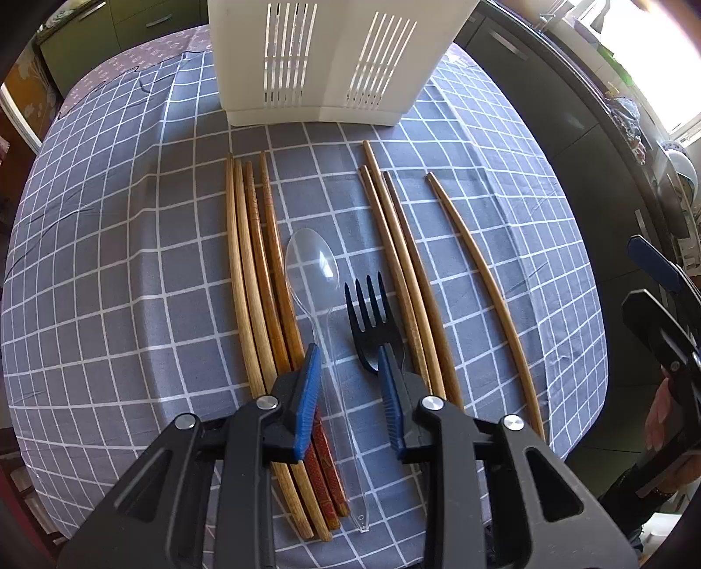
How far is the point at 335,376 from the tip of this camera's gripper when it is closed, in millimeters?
13

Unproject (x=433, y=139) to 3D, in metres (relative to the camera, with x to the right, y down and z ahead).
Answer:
(0.070, -0.119, 0.188)

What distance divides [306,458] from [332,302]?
84 millimetres

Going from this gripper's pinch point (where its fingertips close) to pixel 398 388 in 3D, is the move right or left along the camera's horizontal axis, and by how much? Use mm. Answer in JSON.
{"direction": "right", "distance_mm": 17}

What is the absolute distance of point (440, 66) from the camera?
0.765 feet

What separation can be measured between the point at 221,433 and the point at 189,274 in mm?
92

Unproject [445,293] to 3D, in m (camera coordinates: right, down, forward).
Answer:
(0.060, 0.004, 0.158)

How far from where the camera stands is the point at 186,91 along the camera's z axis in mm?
151

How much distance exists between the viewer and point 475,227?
0.176 m

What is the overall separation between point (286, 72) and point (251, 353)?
156mm

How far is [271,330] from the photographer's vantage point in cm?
12.9

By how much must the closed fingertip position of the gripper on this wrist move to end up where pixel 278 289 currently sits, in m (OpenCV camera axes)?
(-0.035, -0.033, 0.004)

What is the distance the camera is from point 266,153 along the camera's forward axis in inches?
6.01

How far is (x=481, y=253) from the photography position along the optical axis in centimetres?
17.2

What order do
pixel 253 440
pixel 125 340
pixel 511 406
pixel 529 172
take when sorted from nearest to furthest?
pixel 253 440, pixel 125 340, pixel 511 406, pixel 529 172

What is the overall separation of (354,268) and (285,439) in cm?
10.0

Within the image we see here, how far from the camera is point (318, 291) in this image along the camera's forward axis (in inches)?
5.54

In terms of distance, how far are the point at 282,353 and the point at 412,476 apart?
0.347 feet

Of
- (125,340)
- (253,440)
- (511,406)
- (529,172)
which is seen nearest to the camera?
(253,440)

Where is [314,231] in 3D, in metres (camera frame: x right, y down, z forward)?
(-0.019, -0.031, 0.148)

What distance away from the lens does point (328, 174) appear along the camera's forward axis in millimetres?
158

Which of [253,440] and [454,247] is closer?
[253,440]

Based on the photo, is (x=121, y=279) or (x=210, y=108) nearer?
(x=121, y=279)

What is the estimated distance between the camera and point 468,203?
0.180 meters

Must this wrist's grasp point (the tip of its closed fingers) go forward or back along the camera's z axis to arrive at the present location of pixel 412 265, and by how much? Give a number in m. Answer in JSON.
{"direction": "forward", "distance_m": 0.022}

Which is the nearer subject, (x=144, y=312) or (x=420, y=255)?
(x=144, y=312)

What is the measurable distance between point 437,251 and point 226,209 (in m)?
0.131
